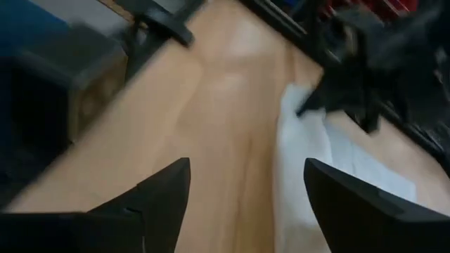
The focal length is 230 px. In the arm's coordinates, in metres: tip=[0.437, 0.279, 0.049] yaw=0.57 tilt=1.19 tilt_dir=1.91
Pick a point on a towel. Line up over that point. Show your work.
Towel: pixel (298, 158)
Spot straight below the gripper: (200, 210)
Error right in the image ≈ 0.103 m
Error up in the image ≈ 0.078 m
Image right, in the arm's axes = (cos(yaw), sin(yaw)) = (cos(0.57), sin(0.57)) = (0.842, 0.540)
Image up, in the arm's axes = (-sin(yaw), cos(yaw)) = (-0.540, 0.842)
Move = error right × image right + error up × image up = 0.103 × (0.842, 0.540) + 0.078 × (-0.540, 0.842) = (0.045, 0.121) m
Target = tip + move = (0.437, 0.279) + (0.045, 0.121) = (0.482, 0.400) m
Length of the move = √(0.045² + 0.121²) = 0.129 m
Lined up before moving (within 0.02 m)? 0.129 ≥ 0.02, so no
